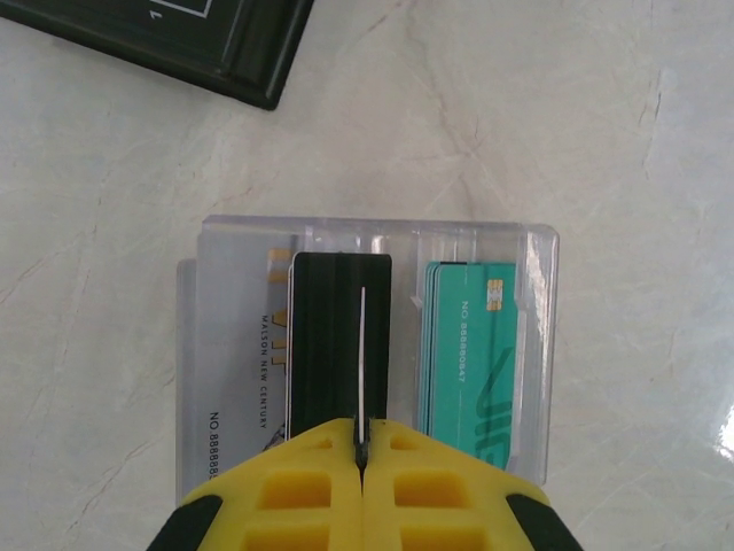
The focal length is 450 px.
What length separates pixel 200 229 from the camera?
216 millimetres

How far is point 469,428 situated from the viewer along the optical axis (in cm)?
15.1

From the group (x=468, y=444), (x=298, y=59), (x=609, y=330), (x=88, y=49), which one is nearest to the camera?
(x=468, y=444)

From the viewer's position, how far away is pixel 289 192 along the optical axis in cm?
20.3

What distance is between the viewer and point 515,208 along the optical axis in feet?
0.595

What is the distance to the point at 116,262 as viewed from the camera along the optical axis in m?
0.226

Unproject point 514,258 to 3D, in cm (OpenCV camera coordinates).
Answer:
(6.2, -0.7, 18.1)

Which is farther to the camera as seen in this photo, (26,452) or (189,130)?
(26,452)

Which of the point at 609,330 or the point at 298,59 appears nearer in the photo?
the point at 609,330

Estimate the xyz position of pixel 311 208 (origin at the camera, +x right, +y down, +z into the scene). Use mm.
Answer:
(-22, -31, 201)

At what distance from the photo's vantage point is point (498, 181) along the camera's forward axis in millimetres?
182

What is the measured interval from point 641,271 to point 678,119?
0.058m

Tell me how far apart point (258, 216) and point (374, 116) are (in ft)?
0.224

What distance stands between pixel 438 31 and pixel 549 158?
7.0 cm

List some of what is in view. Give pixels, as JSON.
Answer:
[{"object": "clear plastic tray", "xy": [539, 367]}]

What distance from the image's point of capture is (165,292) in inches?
8.66

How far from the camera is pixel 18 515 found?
248mm

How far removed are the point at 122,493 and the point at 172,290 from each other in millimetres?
111
